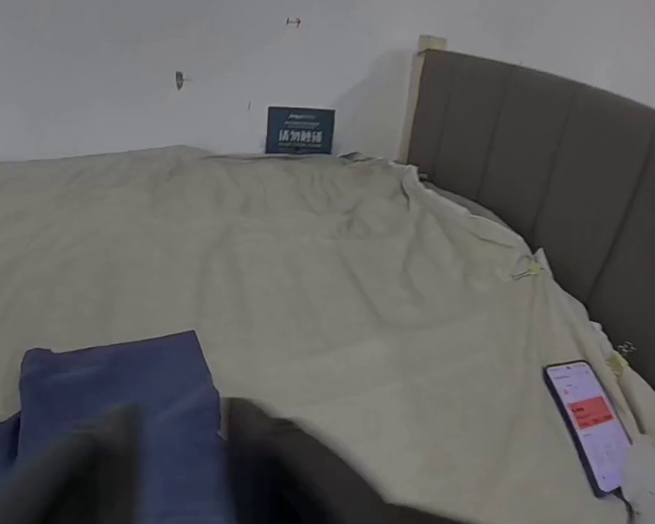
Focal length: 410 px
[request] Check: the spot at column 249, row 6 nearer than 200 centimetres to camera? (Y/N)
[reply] Y
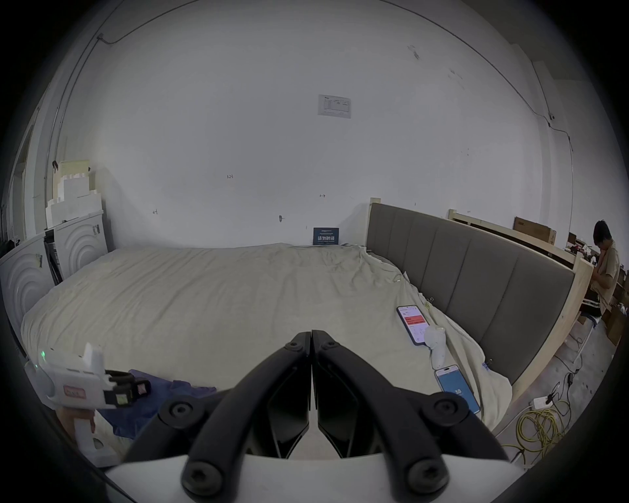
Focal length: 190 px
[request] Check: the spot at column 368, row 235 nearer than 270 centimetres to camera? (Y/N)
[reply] Y
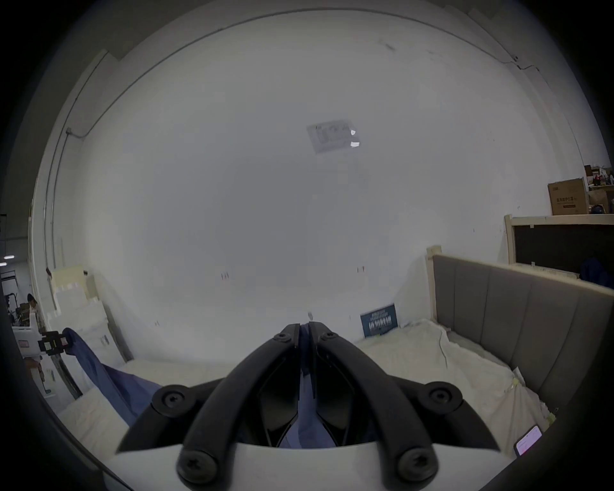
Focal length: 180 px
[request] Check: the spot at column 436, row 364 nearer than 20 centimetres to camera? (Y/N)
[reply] N
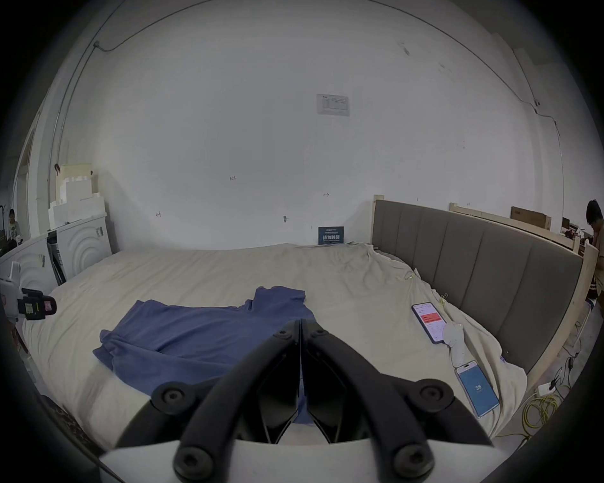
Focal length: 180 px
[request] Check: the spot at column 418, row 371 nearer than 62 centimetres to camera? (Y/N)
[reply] Y
